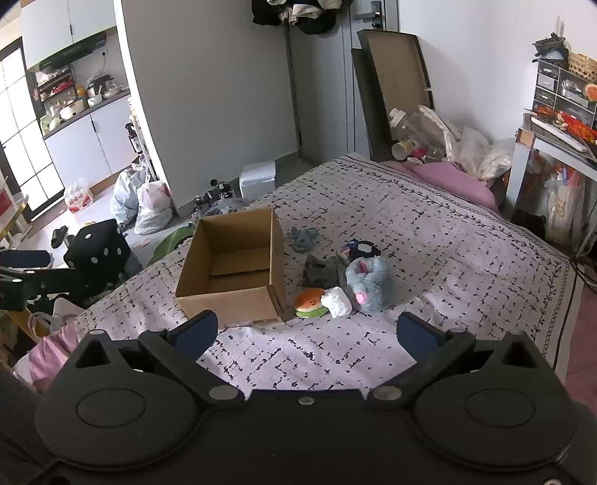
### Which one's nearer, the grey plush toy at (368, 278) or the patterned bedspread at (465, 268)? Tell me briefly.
Should be the grey plush toy.

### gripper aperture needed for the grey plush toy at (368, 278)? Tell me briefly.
Around 6.3 cm across.

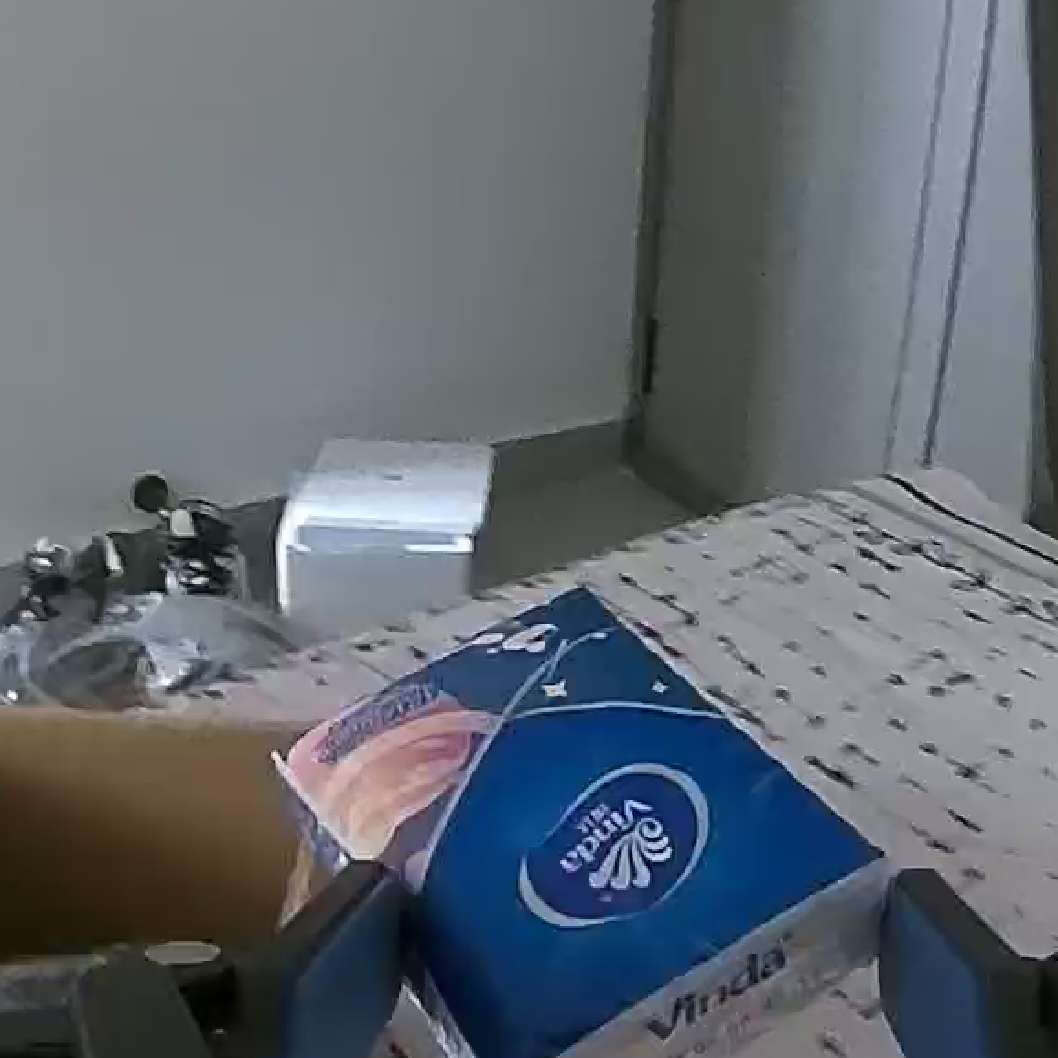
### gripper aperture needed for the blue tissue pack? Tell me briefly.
Around 4.4 cm across.

